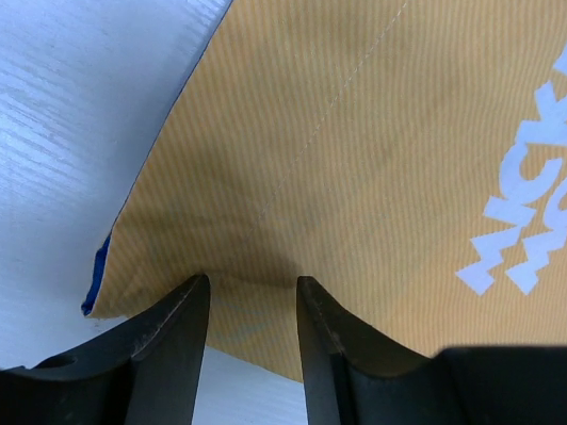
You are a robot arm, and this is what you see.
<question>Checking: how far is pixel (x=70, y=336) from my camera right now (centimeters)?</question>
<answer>13.3 centimeters, roughly.</answer>
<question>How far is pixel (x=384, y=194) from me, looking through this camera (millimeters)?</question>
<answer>The depth is 146 millimeters.</answer>
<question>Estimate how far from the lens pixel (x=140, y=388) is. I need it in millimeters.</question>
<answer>That's 68 millimeters.</answer>
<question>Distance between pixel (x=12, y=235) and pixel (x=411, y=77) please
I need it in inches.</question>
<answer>I'd say 5.1 inches.</answer>
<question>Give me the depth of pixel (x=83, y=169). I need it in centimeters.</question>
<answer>I'd say 11.7 centimeters.</answer>
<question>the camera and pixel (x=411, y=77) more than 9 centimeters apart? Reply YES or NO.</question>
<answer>YES.</answer>
